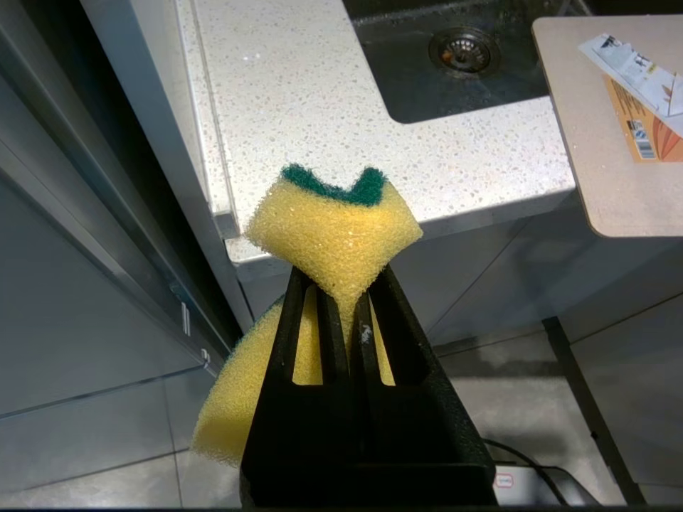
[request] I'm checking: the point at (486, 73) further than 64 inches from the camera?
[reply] No
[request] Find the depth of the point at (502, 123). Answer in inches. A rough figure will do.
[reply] Approximately 17 inches
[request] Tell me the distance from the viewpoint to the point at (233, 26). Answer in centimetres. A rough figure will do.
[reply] Approximately 46 centimetres
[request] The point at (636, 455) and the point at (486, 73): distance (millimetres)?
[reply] Approximately 866 millimetres
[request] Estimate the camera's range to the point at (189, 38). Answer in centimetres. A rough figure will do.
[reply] Approximately 40 centimetres
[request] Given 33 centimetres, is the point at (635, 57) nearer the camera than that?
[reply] No
